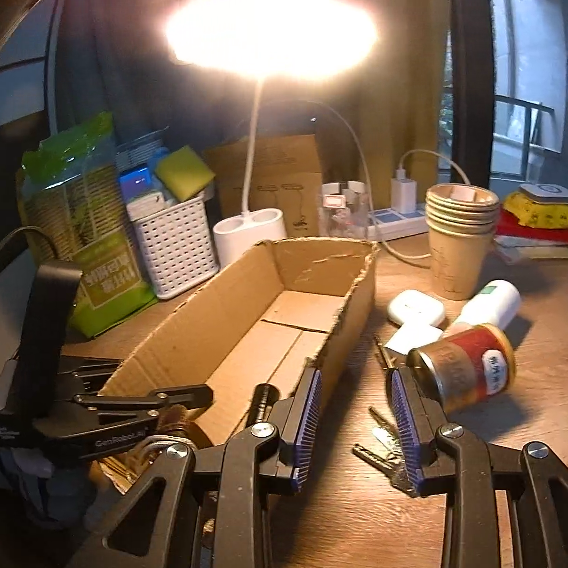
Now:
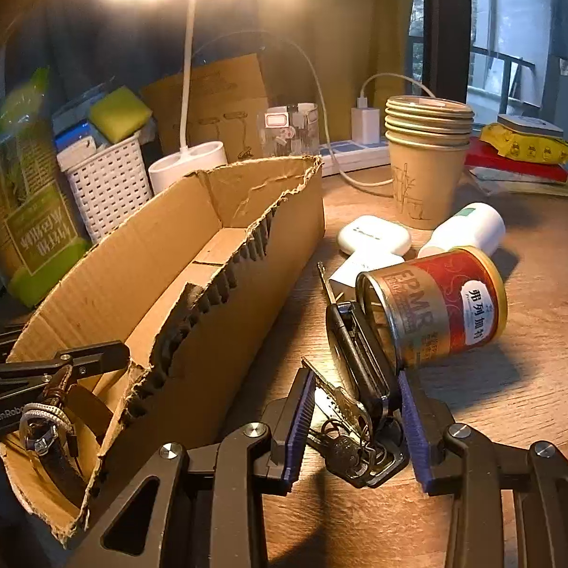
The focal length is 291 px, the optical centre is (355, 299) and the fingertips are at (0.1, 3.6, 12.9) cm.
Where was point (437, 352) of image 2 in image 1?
[468, 402]
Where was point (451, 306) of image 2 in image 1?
[477, 369]
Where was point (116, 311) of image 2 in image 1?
[198, 358]
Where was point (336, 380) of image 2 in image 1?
[393, 421]
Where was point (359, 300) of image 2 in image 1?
[408, 364]
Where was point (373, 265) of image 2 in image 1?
[420, 339]
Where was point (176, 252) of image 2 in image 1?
[247, 310]
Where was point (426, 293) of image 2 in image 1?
[460, 362]
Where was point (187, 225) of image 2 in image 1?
[256, 287]
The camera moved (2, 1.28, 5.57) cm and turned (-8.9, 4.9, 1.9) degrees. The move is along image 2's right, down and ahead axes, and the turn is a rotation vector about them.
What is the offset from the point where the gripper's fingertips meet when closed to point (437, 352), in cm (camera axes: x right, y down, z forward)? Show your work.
Same point in image 1: (468, 402)
Lens distortion: too large to triangulate
Depth by eye ≈ 12.2 cm
Right of the camera ≈ 3.6 cm
Down from the camera ≈ 2.3 cm
From the fingertips = (right, down, depth) - fingertips = (3.6, 2.3, 12.2) - (0.1, 3.6, 12.9) = (3.5, -1.3, -0.7) cm
Between the fingers? maybe
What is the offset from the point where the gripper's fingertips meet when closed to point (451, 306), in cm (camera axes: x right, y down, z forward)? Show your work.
Same point in image 1: (477, 369)
Lens distortion: too large to triangulate
Depth by eye ≈ 11.9 cm
Right of the camera ≈ 4.1 cm
Down from the camera ≈ 0.3 cm
From the fingertips = (right, down, depth) - fingertips = (4.1, 0.3, 11.9) - (0.1, 3.6, 12.9) = (4.0, -3.3, -1.0) cm
Between the fingers? no
